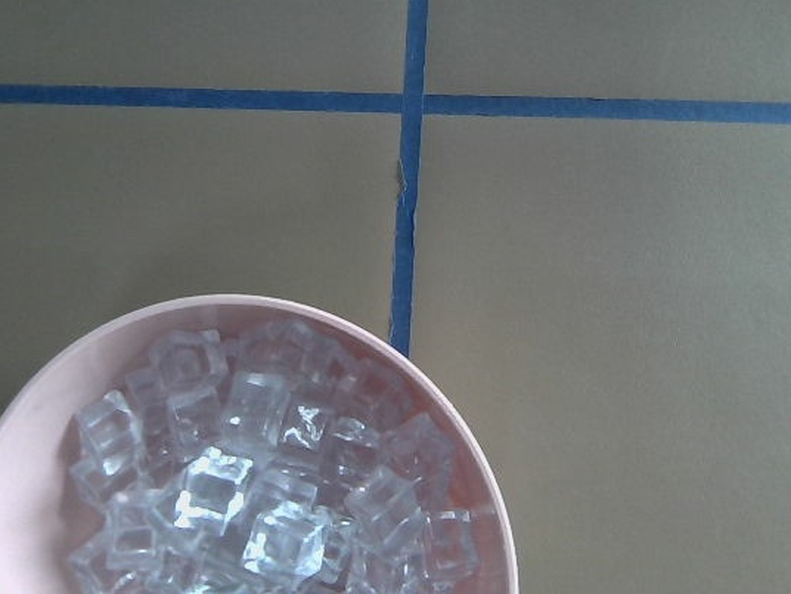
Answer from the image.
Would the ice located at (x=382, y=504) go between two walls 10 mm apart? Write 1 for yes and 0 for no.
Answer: 0
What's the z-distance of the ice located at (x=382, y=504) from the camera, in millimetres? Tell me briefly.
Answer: It's roughly 270 mm from the lens.
